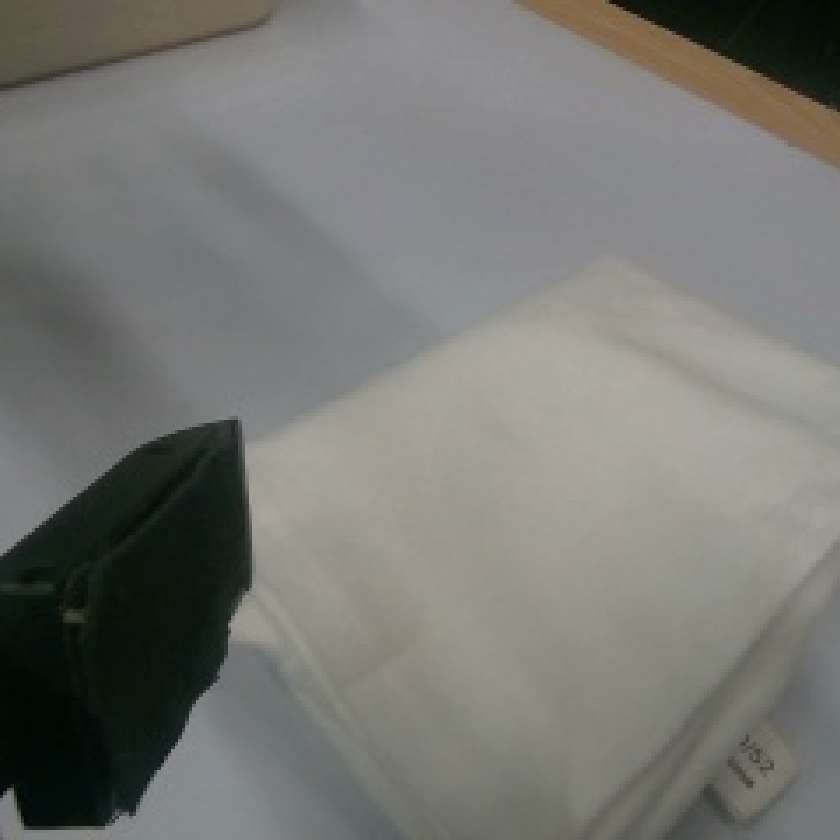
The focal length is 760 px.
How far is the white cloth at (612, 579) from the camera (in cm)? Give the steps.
Real size ≈ 13.3 cm
Endpoints: (342, 399), (779, 691)
Apparent size = √((779 - 342)² + (691 - 399)²) = 526 px
Distance = focal length × real size / apparent size = 760 × 13.3 / 526 = 19.2 cm
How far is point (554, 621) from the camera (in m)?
0.173
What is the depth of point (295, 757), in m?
0.177
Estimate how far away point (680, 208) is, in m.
0.336
